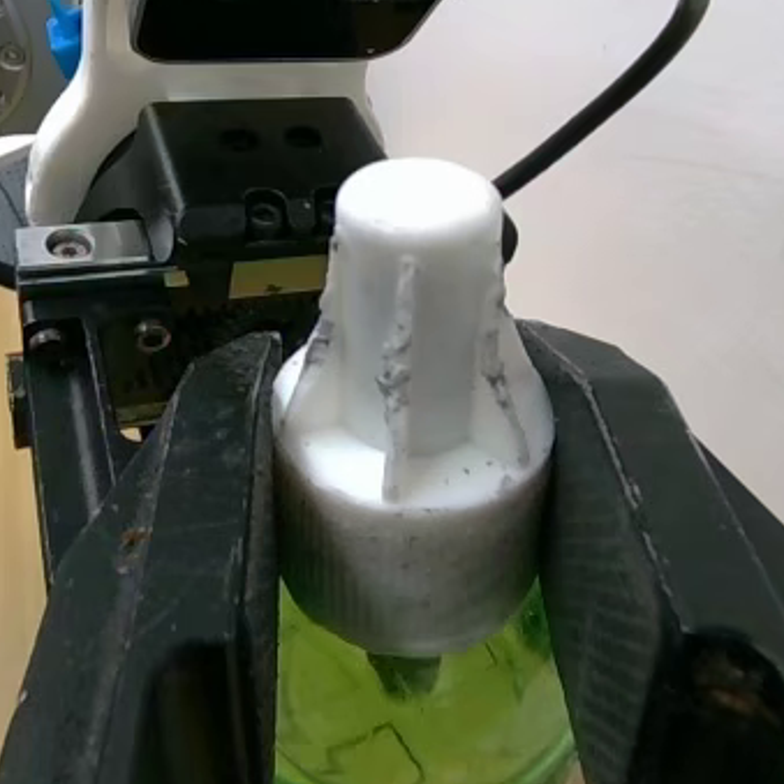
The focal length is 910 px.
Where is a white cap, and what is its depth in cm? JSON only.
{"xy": [415, 424], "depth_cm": 7.4}
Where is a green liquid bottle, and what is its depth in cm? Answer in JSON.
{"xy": [461, 736], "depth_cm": 9.1}
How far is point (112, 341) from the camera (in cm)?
13.9
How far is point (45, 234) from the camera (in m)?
0.141
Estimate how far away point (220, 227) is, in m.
0.135
